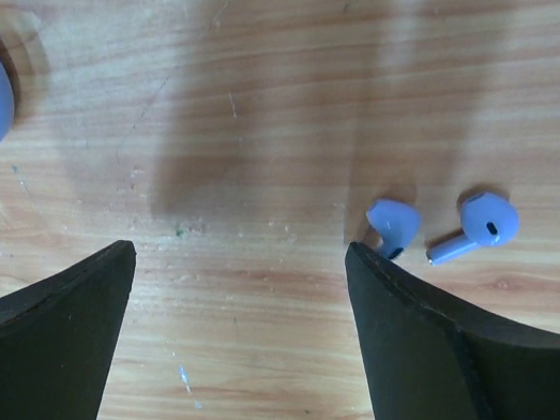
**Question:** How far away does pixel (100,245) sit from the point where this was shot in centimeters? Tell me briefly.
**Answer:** 17.2 centimetres.

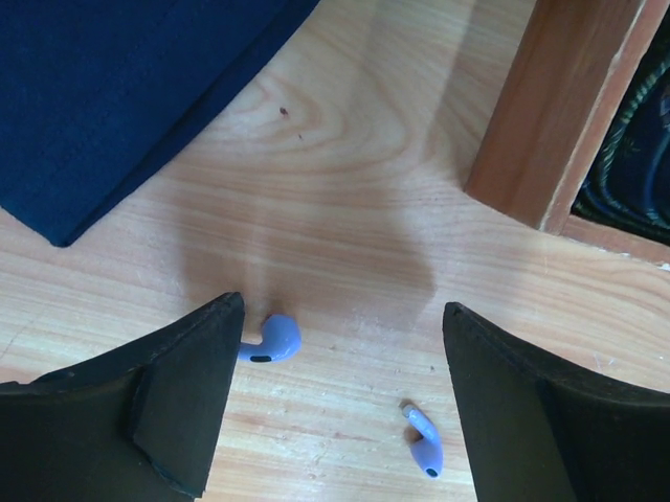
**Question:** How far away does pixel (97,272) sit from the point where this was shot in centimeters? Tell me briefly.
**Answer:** 14.2 centimetres.

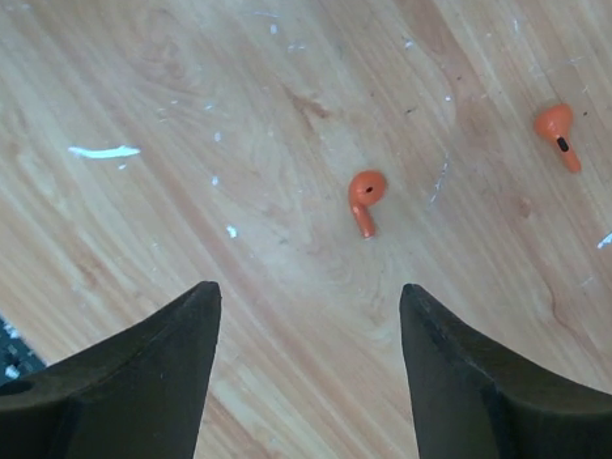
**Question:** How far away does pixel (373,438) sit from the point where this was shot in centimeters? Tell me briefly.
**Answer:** 28.5 centimetres.

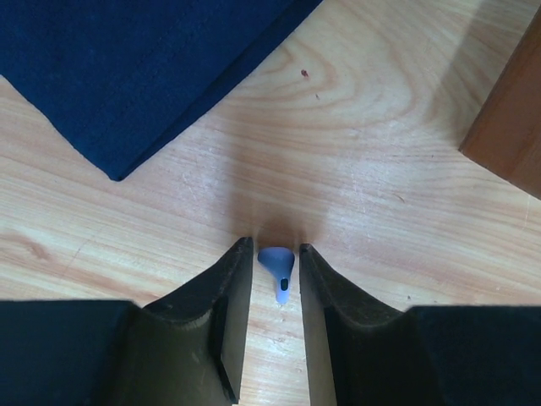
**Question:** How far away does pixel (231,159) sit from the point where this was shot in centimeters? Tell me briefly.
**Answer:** 13.5 centimetres.

